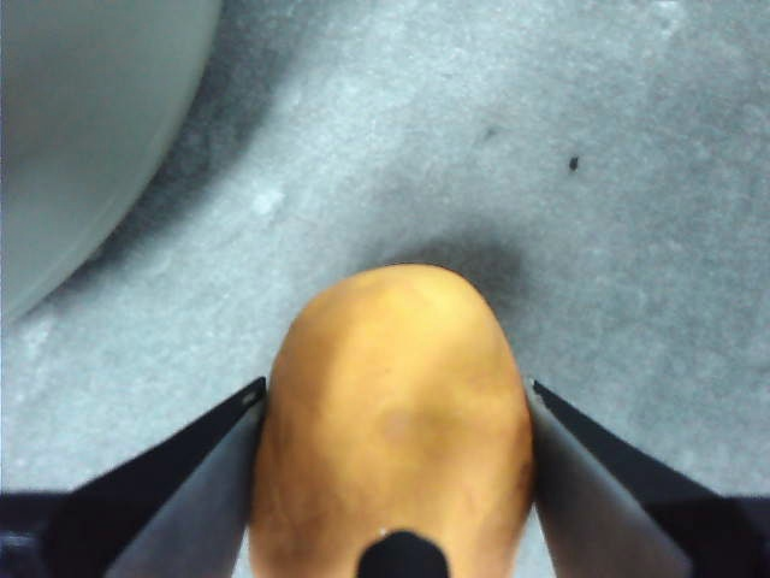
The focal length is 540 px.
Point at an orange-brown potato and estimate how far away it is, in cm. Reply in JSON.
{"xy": [397, 428], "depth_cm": 9.2}
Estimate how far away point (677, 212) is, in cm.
14.8
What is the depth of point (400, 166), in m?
0.156
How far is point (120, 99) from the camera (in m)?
0.121
